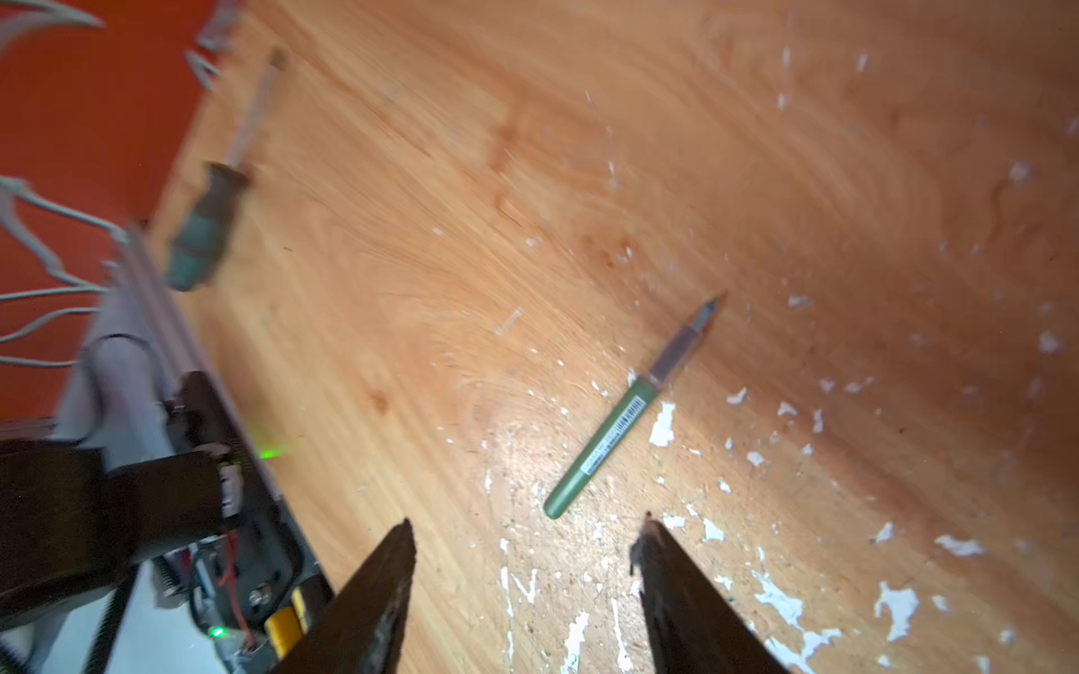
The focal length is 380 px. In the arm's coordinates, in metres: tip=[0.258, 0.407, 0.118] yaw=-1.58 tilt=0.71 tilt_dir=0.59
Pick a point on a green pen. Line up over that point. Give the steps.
Green pen: at (619, 425)
Where the gripper would land: (618, 462)
Gap right in the image: about 0.004 m
Gap up in the image: about 0.018 m
Image right, in the arm's axes = (cos(yaw), sin(yaw)) = (cos(-1.58), sin(-1.58)) = (-0.009, -1.000)
Image up, in the arm's axes = (-sin(yaw), cos(yaw)) = (1.000, -0.009)
Move = gap right * image right + gap up * image up = 0.004 * (-0.009, -1.000) + 0.018 * (1.000, -0.009) = (0.018, -0.004) m
New position = tip + move = (0.258, 0.407) + (0.018, -0.004) = (0.276, 0.403) m
Length of the move = sqrt(0.018^2 + (-0.004)^2) = 0.018 m
Already lined up (within 0.02 m)? 0.018 < 0.02, so yes
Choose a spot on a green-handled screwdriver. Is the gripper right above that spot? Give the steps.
Green-handled screwdriver: at (203, 234)
Where the gripper would land: (618, 462)
Gap right in the image: about -0.339 m
Gap up in the image: about 0.144 m
Image right, in the arm's axes = (cos(yaw), sin(yaw)) = (cos(-1.58), sin(-1.58)) = (-0.009, -1.000)
Image up, in the arm's axes = (-sin(yaw), cos(yaw)) = (1.000, -0.009)
Move = gap right * image right + gap up * image up = -0.339 * (-0.009, -1.000) + 0.144 * (1.000, -0.009) = (0.147, 0.338) m
New position = tip + move = (0.258, 0.407) + (0.147, 0.338) = (0.405, 0.745) m
Length of the move = sqrt(0.147^2 + 0.338^2) = 0.369 m
Lined up (within 0.02 m)? 0.369 >= 0.02, so no
